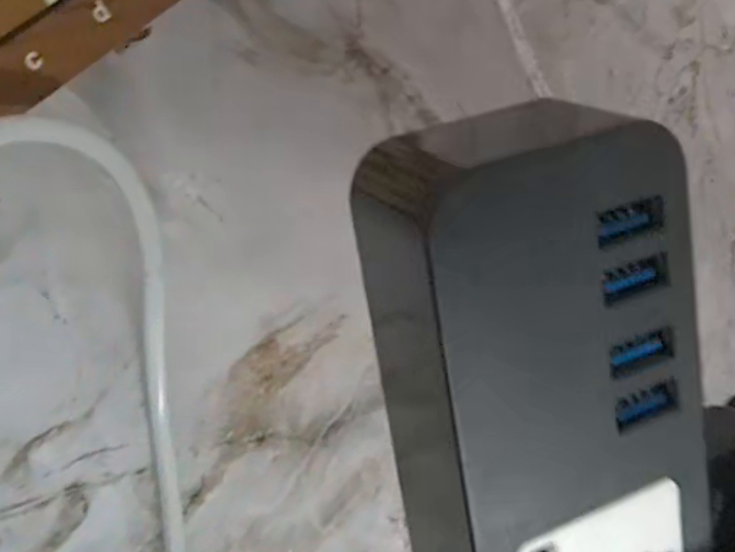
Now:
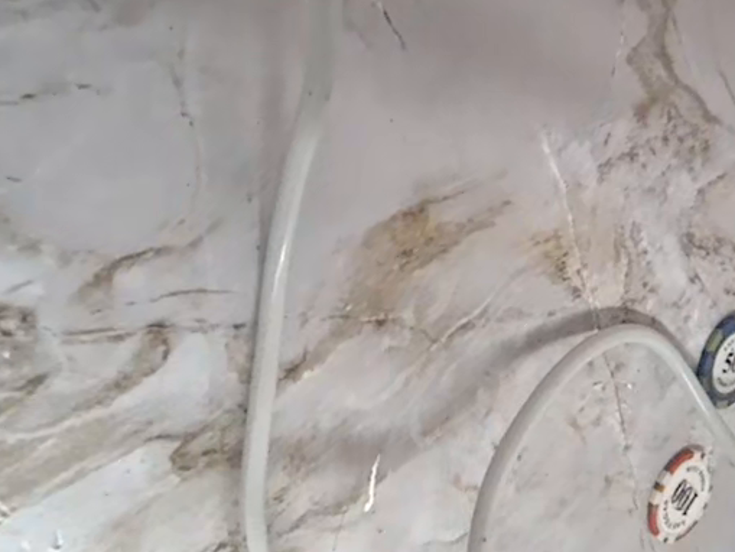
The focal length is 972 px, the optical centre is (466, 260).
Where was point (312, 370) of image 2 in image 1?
[212, 492]
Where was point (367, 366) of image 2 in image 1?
[259, 477]
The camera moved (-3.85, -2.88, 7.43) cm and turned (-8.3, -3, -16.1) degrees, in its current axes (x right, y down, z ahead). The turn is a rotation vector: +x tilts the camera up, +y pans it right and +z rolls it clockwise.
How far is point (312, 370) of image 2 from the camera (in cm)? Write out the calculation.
In image 1: (212, 492)
Lens distortion: small, but non-square pixels can throw off triangulation
Depth by eye: about 28.9 cm
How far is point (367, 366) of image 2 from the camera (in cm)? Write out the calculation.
In image 1: (259, 477)
Lens distortion: small, but non-square pixels can throw off triangulation
Depth by eye: about 30.2 cm
